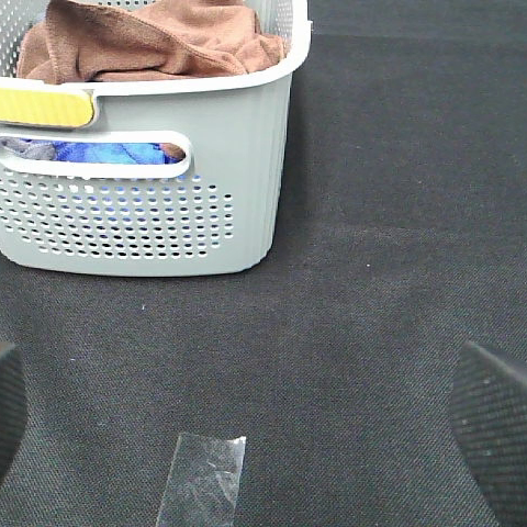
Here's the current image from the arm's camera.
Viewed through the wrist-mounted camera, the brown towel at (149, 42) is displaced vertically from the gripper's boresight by 2.5in up.
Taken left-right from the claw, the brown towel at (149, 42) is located 2.9in to the left.
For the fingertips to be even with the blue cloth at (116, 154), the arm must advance 10.8in.
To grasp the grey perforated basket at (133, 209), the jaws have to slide left.
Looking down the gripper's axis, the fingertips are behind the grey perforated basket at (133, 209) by 9.9in.
